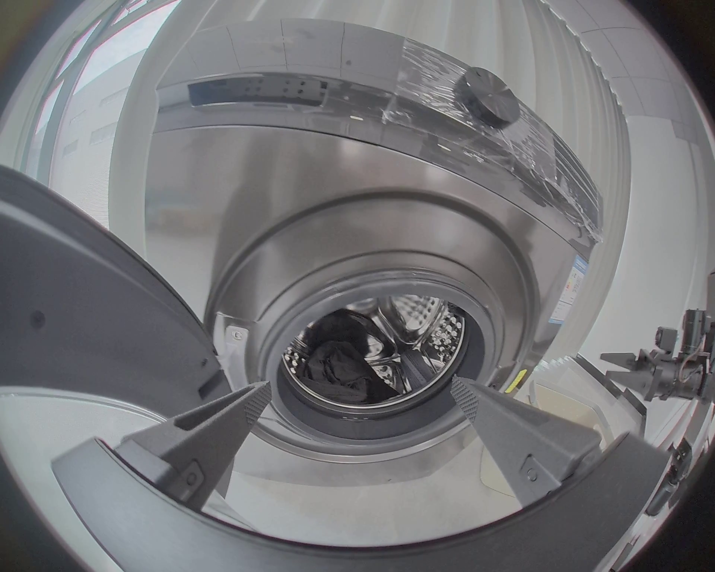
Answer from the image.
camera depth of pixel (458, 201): 14.4 cm
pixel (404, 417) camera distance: 31.9 cm
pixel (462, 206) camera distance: 14.7 cm
